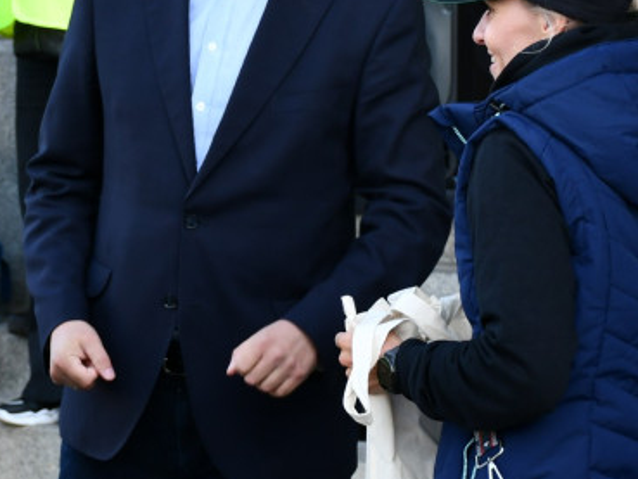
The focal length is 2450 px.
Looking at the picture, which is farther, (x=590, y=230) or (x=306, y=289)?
(x=306, y=289)

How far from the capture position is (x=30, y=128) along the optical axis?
22.3 feet

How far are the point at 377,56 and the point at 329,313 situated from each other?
45cm

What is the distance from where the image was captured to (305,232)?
13.5 ft

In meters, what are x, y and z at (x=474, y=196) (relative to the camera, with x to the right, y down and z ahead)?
(0.22, -0.06, 3.51)

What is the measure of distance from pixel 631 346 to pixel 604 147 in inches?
11.1

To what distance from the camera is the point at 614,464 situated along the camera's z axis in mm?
3471

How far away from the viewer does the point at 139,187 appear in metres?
4.15

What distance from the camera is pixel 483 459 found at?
11.7ft

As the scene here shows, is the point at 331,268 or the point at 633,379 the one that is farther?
the point at 331,268

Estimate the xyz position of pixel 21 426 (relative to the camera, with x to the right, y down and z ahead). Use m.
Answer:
(-0.84, 0.53, 6.88)

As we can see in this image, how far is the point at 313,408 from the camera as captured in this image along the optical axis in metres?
4.11

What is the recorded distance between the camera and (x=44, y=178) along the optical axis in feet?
14.0

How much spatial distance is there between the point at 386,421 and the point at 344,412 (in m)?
0.37

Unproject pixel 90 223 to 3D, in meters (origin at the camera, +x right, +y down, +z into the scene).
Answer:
(-0.40, -0.03, 4.28)

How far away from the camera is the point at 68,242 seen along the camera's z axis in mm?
4207

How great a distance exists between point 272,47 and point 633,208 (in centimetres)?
83

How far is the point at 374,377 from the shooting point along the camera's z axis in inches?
145

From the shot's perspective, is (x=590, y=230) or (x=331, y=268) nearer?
(x=590, y=230)

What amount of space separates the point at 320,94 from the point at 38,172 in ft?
1.79

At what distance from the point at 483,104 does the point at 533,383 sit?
0.45m
